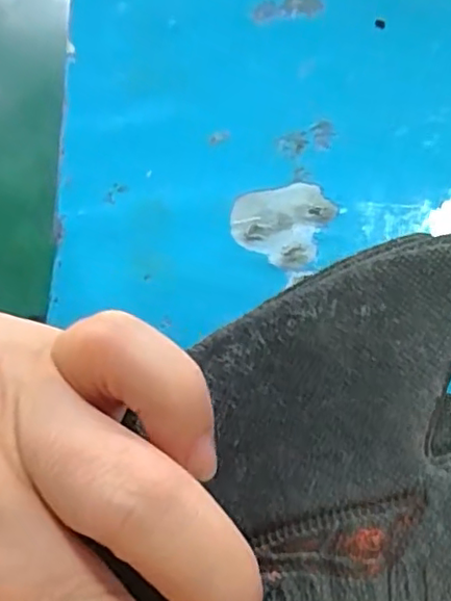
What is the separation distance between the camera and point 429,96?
0.776 feet

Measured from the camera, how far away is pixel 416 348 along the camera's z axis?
143 mm

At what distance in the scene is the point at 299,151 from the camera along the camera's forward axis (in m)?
0.236

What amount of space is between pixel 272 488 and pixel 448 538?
0.042 meters

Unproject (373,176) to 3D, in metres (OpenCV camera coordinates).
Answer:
(0.056, -0.044, 0.226)

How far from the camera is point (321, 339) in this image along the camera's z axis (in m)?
0.149

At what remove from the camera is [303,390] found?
146mm

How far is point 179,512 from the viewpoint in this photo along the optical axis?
0.106 meters

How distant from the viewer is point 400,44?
0.823 feet

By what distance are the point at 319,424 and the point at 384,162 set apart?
0.122 metres

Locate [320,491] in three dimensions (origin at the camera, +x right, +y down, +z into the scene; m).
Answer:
(0.022, 0.045, 0.136)

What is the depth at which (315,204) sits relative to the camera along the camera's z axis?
223 mm

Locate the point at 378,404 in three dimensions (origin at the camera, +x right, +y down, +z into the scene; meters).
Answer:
(0.037, 0.025, 0.141)

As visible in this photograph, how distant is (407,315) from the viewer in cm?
14.6

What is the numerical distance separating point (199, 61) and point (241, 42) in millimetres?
19
